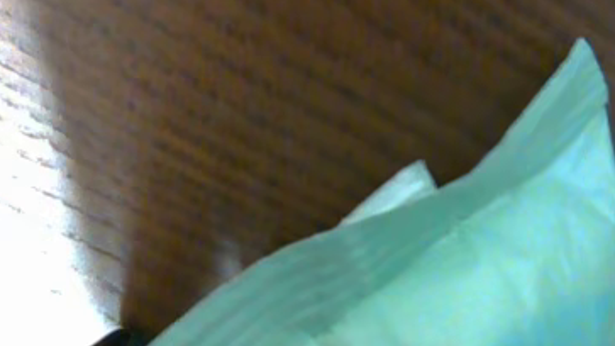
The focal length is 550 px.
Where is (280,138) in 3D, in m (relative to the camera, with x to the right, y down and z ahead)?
(-0.004, -0.005, 0.080)

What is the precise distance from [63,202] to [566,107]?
2.98 inches

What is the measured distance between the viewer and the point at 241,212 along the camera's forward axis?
0.282 feet

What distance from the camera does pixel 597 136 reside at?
0.077 metres

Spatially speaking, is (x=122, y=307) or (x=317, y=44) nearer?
(x=317, y=44)

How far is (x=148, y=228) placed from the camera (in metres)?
0.087

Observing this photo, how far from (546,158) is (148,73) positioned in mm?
57

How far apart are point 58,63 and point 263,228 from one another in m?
0.038

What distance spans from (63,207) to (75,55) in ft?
0.083

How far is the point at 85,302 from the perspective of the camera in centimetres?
9.5

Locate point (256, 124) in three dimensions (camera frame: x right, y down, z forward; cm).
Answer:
(-0.7, -0.7, 7.9)

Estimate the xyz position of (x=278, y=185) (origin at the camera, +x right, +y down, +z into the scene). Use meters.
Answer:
(-0.004, 0.002, 0.084)

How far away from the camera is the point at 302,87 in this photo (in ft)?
0.250

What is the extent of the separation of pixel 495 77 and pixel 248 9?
0.115ft

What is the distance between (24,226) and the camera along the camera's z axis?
87 mm

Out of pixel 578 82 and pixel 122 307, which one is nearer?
pixel 578 82

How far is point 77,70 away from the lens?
7.5 centimetres

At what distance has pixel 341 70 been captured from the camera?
75mm

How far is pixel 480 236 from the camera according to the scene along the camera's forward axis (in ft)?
0.255

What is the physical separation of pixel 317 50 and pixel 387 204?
0.98 inches
